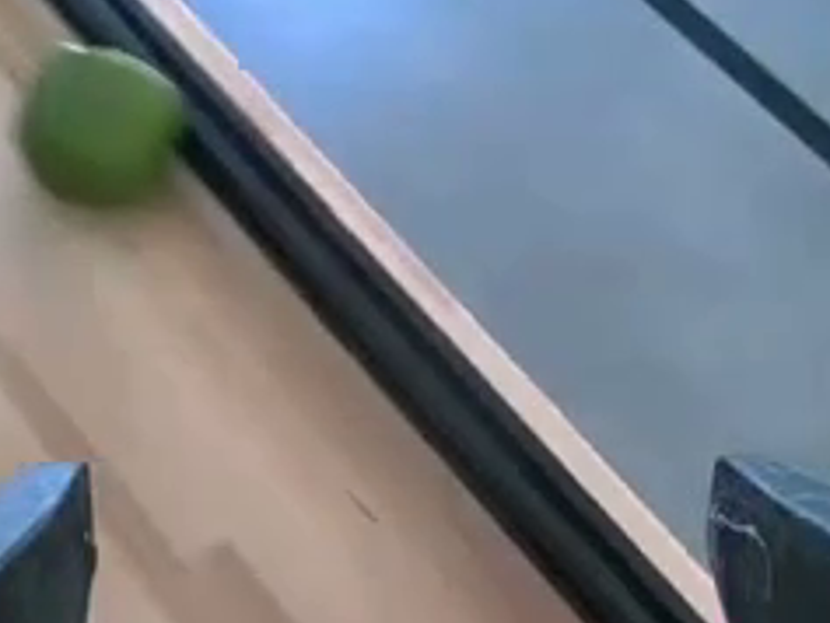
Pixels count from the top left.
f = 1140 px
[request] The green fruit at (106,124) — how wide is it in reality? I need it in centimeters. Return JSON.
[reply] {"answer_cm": 5.0}
